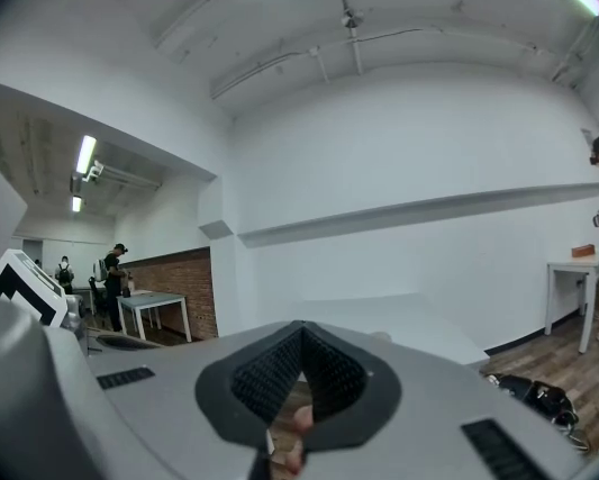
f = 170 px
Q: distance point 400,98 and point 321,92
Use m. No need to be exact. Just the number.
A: 0.87
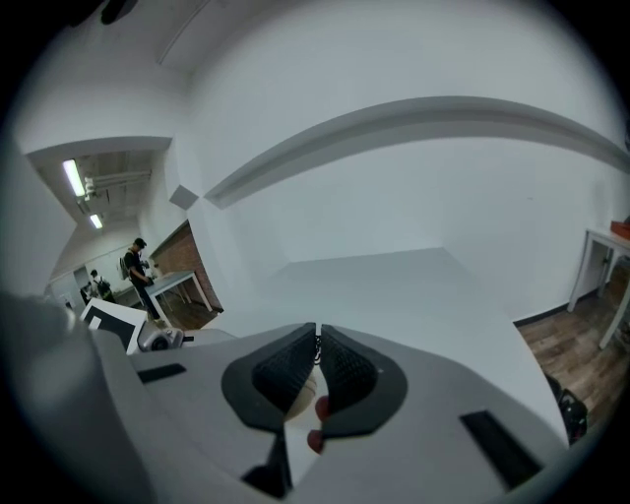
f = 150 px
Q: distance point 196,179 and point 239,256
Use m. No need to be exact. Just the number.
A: 0.84
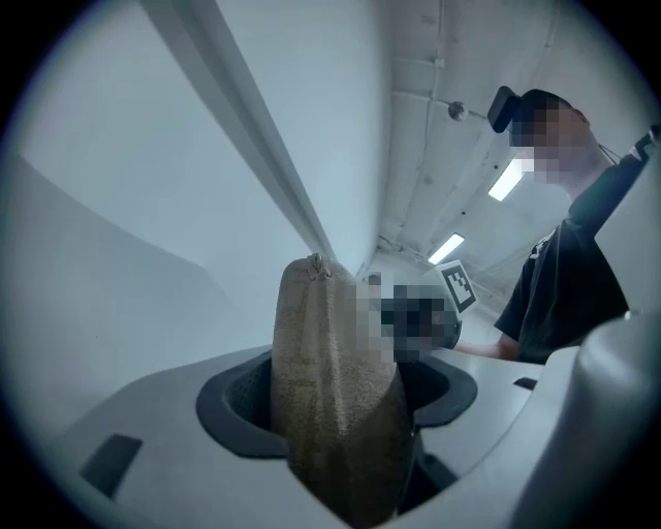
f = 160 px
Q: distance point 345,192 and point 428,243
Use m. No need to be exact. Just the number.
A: 3.16
